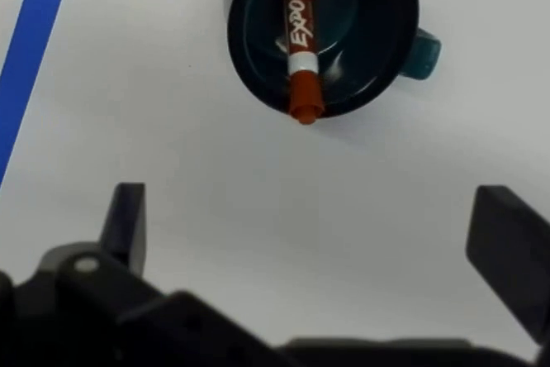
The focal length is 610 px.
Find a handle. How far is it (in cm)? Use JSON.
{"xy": [422, 54], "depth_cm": 35.0}
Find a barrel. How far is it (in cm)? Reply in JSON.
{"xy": [301, 7], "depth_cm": 35.1}
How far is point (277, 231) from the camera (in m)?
0.479
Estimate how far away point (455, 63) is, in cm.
42.8
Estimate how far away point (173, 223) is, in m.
0.476
